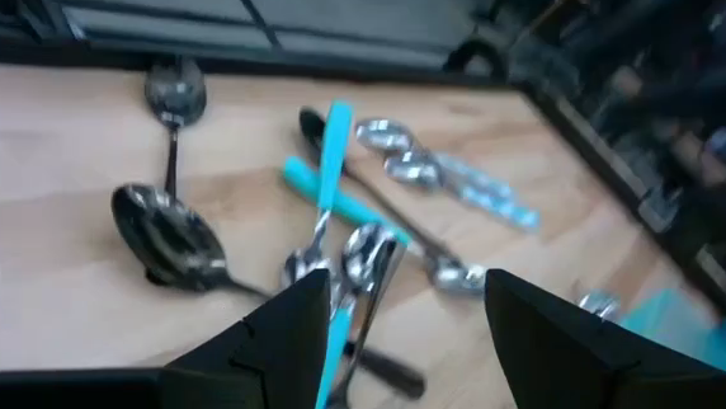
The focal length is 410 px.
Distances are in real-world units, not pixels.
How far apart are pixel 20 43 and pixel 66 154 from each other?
7.1cm

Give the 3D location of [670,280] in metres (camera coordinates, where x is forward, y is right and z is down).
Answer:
(0.592, 0.457, 0.112)

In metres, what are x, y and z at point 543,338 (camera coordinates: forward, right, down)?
(0.075, 0.034, 0.025)

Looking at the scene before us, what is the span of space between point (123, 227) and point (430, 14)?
3823 mm

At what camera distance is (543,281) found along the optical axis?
0.403 meters

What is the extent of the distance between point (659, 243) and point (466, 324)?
1.723 ft

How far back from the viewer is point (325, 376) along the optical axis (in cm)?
20.7

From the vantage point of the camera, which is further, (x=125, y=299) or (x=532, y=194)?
(x=532, y=194)

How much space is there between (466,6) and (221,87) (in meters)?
4.659

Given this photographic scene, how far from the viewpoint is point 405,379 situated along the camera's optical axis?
0.812 feet

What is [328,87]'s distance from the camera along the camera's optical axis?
40.8 cm

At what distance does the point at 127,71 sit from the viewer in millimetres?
284

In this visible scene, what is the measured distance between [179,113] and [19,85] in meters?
0.083

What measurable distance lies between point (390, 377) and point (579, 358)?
197 mm

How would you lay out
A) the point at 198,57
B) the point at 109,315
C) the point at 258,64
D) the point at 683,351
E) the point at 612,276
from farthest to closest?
the point at 612,276 > the point at 683,351 > the point at 258,64 > the point at 198,57 > the point at 109,315

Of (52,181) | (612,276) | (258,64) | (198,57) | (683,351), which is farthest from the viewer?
(612,276)

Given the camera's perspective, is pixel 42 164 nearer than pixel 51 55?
Yes

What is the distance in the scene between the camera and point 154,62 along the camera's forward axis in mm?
287

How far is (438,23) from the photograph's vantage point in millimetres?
3540

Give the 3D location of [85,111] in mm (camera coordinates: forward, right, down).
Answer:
(248, -165, -56)

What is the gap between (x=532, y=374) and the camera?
80 mm

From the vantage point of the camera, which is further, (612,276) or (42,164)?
(612,276)

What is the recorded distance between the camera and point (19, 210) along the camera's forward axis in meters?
0.196
